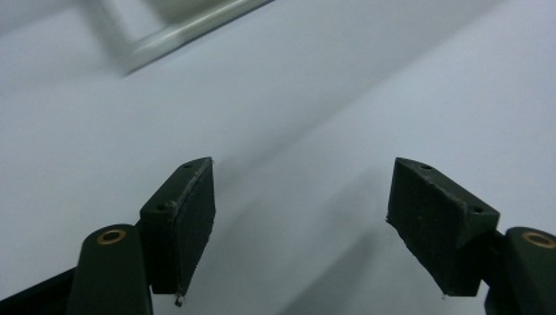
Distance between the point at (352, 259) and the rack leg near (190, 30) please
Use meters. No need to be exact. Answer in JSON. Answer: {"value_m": 0.15}
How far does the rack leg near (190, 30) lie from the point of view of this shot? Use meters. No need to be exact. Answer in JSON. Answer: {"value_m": 0.16}
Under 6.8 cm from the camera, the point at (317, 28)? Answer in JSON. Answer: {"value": false}
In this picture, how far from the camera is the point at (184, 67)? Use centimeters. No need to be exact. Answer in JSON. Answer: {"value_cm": 16}
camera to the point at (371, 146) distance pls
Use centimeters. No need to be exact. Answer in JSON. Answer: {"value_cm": 13}
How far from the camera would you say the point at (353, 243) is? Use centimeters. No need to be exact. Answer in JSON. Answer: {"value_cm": 11}
